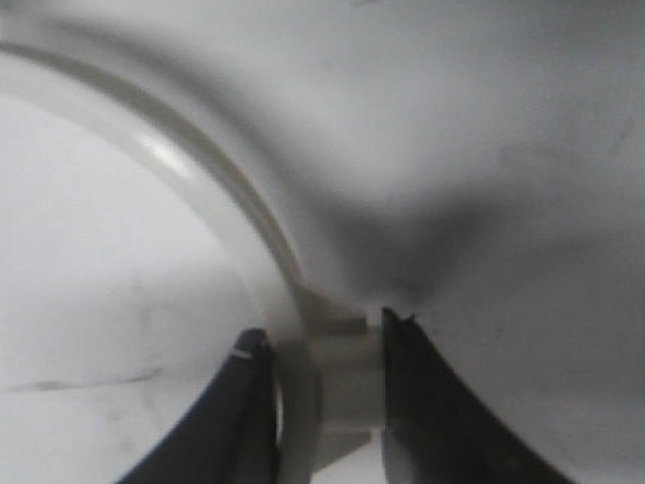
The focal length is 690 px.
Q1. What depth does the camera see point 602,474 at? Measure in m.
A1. The camera is 0.155 meters from point 602,474.

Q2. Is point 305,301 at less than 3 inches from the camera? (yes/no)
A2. No.

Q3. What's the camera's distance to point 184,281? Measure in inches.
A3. Around 5.8 inches.

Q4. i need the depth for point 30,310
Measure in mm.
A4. Point 30,310 sits about 151 millimeters away.

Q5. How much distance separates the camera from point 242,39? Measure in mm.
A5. It's 127 millimeters away.

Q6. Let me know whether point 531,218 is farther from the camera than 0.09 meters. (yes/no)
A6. Yes.

